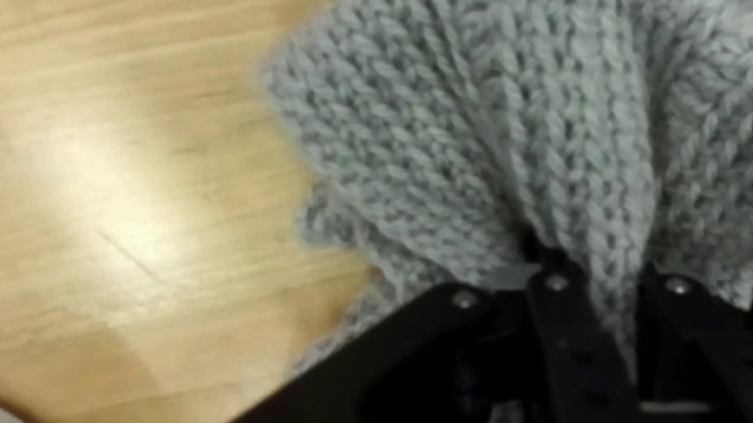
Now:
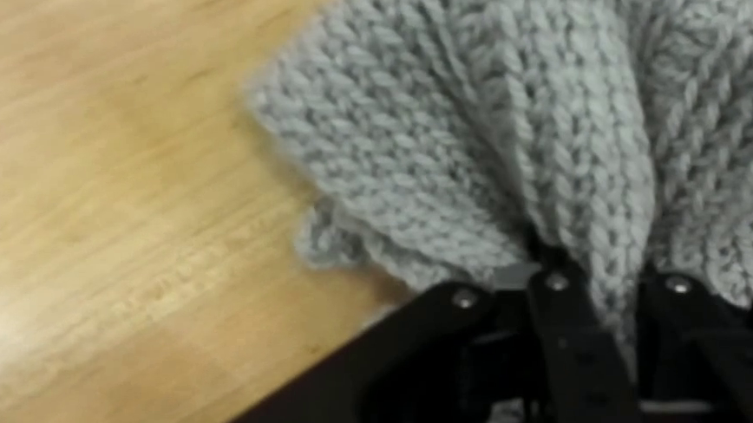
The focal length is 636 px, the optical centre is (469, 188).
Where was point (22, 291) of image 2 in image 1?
[13, 275]
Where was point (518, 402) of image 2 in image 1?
moved
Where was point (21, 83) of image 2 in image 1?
[41, 120]
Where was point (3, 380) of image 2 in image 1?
out of view
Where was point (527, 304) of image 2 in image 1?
on the gripper
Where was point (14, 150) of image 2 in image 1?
[26, 169]
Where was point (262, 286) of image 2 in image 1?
[202, 326]
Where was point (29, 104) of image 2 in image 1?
[45, 138]
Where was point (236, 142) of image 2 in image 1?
[205, 210]
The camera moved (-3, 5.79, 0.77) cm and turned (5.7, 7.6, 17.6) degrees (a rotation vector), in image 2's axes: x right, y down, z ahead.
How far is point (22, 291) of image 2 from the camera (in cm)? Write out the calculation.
Match in image 1: (13, 275)
Lens distortion: small
Corrected for the turn = (13, 275) rotated by (-5.7, -7.6, -17.6) degrees = (-78, 522)
Disparity in y = 522 − 291 = 231 px
Pixels from centre = 522 − 188 = 334 px
Depth = (focal length × move down − pixels from centre × move ahead) / disparity = (636 × 5.79 − 334 × 0.77) / 231 = (3682.44 − 257.18) / 231 = 3425.26 / 231 = 14.8 cm
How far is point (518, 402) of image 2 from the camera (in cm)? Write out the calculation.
Match in image 1: it moved, so can't triangulate
Depth by eye ≈ 13.1 cm
